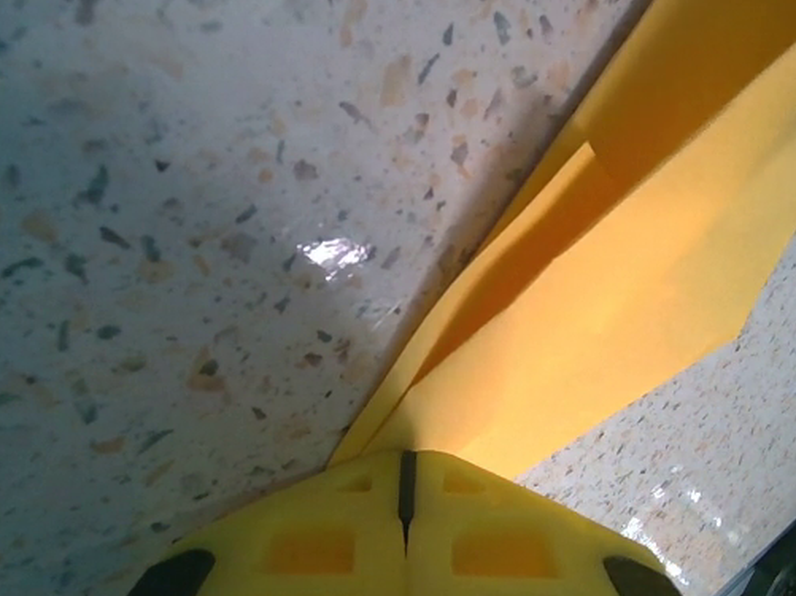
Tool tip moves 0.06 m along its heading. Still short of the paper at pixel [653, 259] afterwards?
No.
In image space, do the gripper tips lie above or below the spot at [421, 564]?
Above.
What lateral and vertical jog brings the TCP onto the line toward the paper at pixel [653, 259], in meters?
Right: 0.044 m, up: 0.022 m.
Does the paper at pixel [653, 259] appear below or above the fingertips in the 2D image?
Above.
